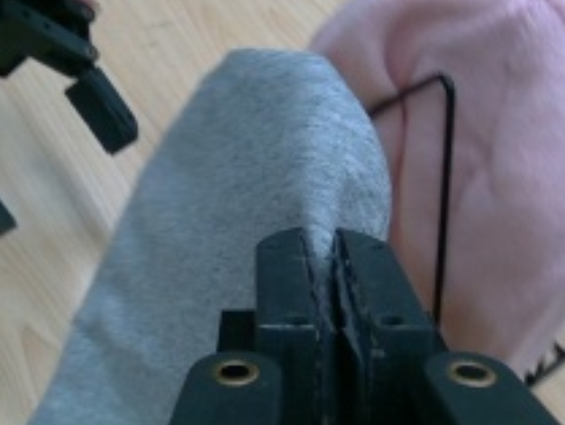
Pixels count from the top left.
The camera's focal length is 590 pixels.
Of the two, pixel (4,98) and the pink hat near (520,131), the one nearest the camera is the pink hat near (520,131).
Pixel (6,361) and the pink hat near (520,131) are 25.5 centimeters apart.
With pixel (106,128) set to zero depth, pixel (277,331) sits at -21.6 centimeters.
